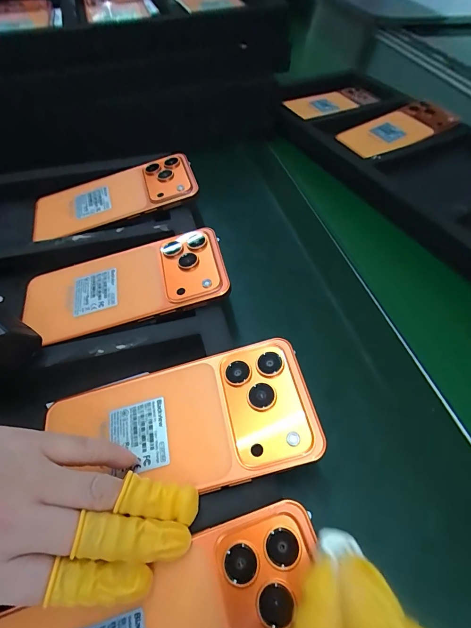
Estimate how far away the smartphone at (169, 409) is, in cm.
19.8
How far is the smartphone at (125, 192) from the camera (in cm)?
33.0
